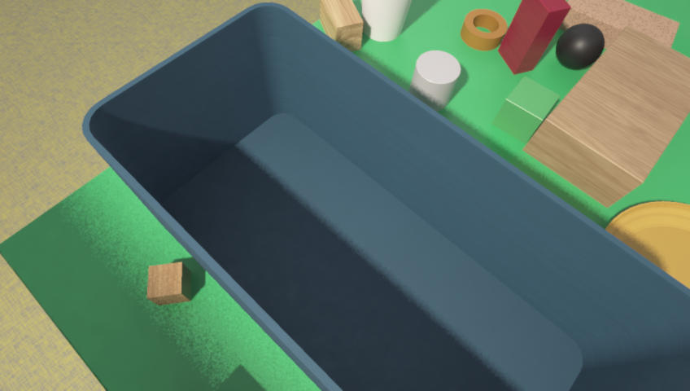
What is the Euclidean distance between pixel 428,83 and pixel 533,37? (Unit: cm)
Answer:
around 13.1 centimeters
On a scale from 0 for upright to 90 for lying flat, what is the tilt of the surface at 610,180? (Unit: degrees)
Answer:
around 0°
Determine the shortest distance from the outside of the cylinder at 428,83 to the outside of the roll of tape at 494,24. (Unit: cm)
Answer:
around 7.6 centimeters
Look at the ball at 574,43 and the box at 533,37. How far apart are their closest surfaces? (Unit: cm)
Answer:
around 2.5 centimeters
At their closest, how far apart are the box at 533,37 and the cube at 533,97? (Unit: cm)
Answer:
around 4.2 centimeters
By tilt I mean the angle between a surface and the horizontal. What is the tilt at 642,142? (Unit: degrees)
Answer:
around 0°
